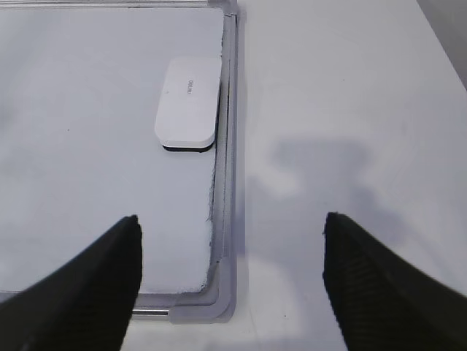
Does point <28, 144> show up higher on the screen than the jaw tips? Yes
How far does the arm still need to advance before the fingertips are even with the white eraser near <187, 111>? 0.26 meters
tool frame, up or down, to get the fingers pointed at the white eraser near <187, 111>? Down
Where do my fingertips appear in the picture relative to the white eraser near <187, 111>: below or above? Below
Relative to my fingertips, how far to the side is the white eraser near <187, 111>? Left: 0.04 meters
